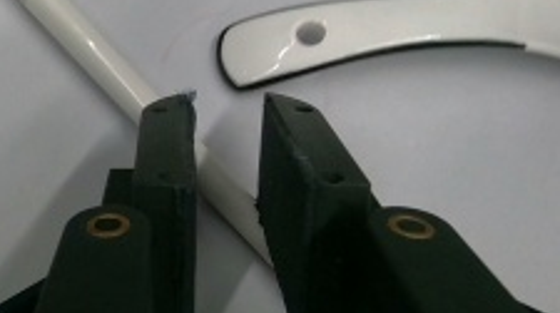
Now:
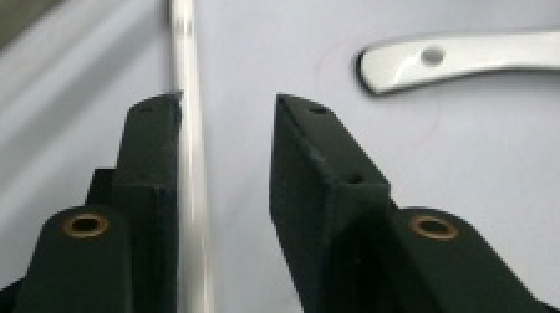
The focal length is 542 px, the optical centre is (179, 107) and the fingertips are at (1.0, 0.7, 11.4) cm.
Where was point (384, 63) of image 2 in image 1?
[250, 46]
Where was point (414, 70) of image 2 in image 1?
[287, 55]
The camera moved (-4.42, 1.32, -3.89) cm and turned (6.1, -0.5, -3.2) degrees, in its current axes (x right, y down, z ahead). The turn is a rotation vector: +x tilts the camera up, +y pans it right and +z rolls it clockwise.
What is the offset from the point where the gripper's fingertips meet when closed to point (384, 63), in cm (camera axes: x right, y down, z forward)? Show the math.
Same point in image 1: (250, 46)
Lens distortion: small
Corrected for the turn = (250, 46) rotated by (-6.1, 0.5, 3.2) degrees = (256, 108)
Shift in x = 256 − 384 = -128 px
Pixels from centre = 256 − 179 = 77 px
Depth = (focal length × move right − pixels from centre × move ahead) / shift = (542 × (-4.42) − 77 × (-3.89)) / (-128) = (-2395.64 − (-299.53)) / (-128) = -2096.11 / (-128) = 16.4 cm
Right of the camera = (x − centre x) × depth / focal length = (384 − 179) × 16.4 / 542 = 6.2 cm
Down from the camera = (y − centre y) × depth / focal length = (63 − 107) × 16.4 / 542 = -1.3 cm
From the fingertips = (right, down, depth) − fingertips = (6.2, -1.3, 16.4) − (1.0, 0.7, 11.4) = (5.2, -2.0, 5.0) cm
Would the fingertips close on that exact spot? no
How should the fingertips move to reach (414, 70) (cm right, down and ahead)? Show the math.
Same point in image 1: (287, 55)
Lens distortion: small
Corrected for the turn = (287, 55) rotated by (-6.1, 0.5, 3.2) degrees = (293, 119)
Shift in x = 293 − 414 = -121 px
Pixels from centre = 293 − 179 = 114 px
Depth = (focal length × move right − pixels from centre × move ahead) / shift = (542 × (-4.42) − 114 × (-3.89)) / (-121) = (-2395.64 − (-443.46)) / (-121) = -1952.18 / (-121) = 16.1 cm
Right of the camera = (x − centre x) × depth / focal length = (414 − 179) × 16.1 / 542 = 7.0 cm
Down from the camera = (y − centre y) × depth / focal length = (70 − 107) × 16.1 / 542 = -1.1 cm
From the fingertips = (right, down, depth) − fingertips = (7.0, -1.1, 16.1) − (1.0, 0.7, 11.4) = (6.0, -1.8, 4.7) cm
Would the fingertips close on that exact spot? no
